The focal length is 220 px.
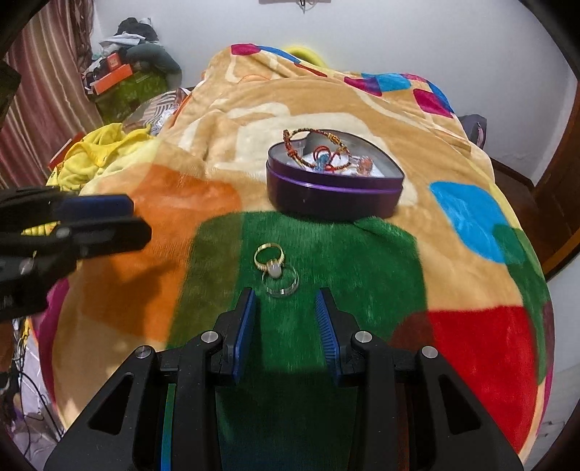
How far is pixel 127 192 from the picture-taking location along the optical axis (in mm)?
143

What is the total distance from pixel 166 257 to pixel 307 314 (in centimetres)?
9.0

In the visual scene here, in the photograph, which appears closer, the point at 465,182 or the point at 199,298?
the point at 199,298

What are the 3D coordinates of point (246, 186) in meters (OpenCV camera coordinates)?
(-0.030, -0.045, 0.182)

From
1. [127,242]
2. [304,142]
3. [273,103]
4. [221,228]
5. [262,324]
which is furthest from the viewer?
[273,103]

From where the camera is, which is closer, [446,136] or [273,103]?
[273,103]

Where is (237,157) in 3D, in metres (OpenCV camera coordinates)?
(-0.046, -0.085, 0.217)

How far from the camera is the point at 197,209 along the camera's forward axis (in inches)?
6.43

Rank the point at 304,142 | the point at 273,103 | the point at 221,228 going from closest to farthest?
the point at 221,228
the point at 304,142
the point at 273,103

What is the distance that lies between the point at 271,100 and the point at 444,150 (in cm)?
24.9

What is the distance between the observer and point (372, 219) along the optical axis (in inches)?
5.82

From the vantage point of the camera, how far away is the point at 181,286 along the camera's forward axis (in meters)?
0.12

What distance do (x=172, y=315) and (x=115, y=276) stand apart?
0.05 meters

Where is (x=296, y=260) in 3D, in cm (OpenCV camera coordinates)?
(0.9, 1.3, 13.9)

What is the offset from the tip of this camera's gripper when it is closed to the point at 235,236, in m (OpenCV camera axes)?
(-0.034, -0.039, 0.024)

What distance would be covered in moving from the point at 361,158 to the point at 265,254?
11.5cm

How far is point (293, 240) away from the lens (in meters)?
0.15

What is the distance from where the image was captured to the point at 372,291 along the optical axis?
0.399 ft

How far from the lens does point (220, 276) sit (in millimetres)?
132

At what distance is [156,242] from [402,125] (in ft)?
1.03

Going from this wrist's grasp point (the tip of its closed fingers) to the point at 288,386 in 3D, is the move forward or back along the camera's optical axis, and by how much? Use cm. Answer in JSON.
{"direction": "back", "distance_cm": 3.9}

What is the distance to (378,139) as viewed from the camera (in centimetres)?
22.7

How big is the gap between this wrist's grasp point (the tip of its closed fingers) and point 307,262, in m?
0.03

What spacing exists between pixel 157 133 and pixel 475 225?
0.73 meters

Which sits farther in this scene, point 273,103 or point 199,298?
point 273,103

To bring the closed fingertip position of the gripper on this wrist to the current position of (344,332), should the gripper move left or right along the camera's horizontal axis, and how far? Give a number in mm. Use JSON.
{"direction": "right", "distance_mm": 23}

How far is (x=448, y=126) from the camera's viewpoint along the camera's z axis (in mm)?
405
